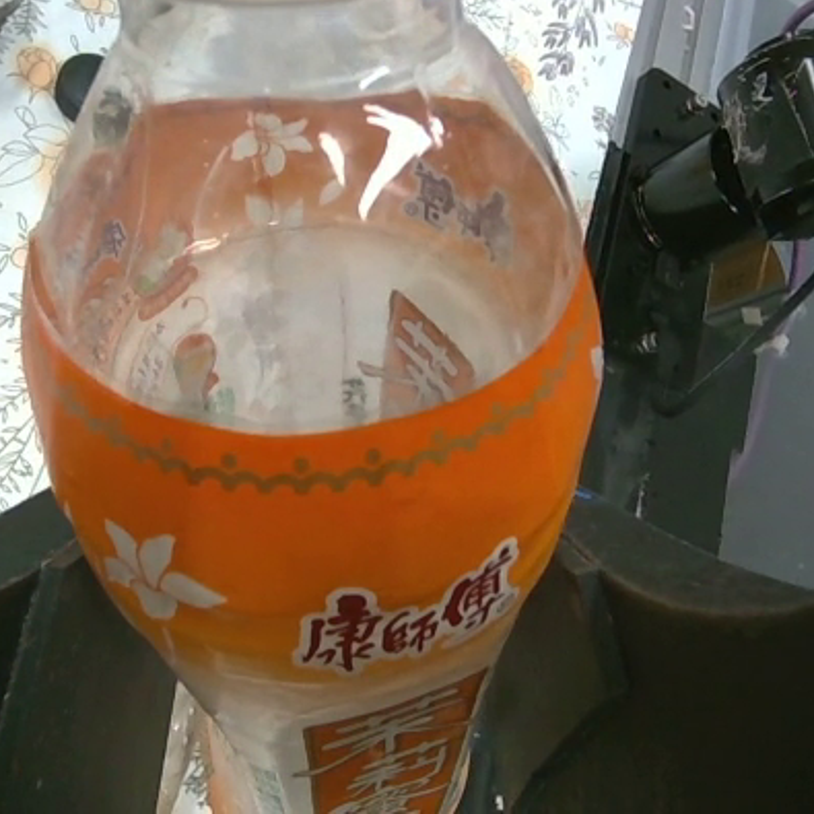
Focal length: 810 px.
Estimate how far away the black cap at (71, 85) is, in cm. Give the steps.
True span ≈ 2.7 cm
Opposite edges: (61, 110), (86, 53)
Span in pixels = √((86 - 61)² + (110 - 53)²) = 62 px
Depth = focal length · true span / span in pixels = 810 · 2.7 / 62 = 35.3 cm
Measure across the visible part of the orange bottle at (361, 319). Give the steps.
True span ≈ 5.3 cm
Opposite edges: (25, 319), (596, 319)
Span in pixels = 596 - 25 = 571 px
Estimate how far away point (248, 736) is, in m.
0.088
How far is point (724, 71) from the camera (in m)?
0.539
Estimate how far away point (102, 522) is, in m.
0.069
